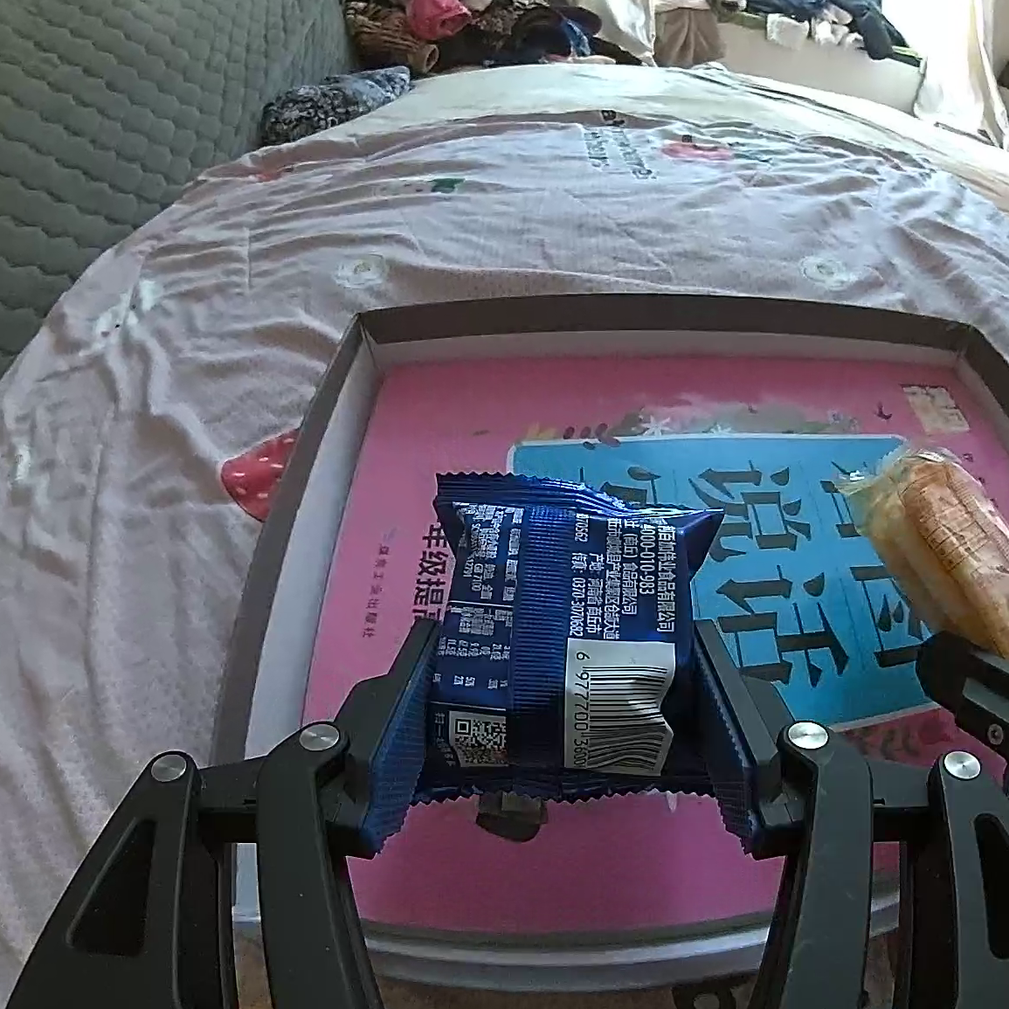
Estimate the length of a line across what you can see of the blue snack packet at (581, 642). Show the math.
Actual size ≈ 5.1 cm
Endpoints: (439, 635), (690, 648)
Size in the image = sqrt((690 - 439)^2 + (648 - 635)^2) = 251 px
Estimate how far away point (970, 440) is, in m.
0.202
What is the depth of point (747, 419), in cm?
21.0
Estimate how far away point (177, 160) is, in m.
0.530
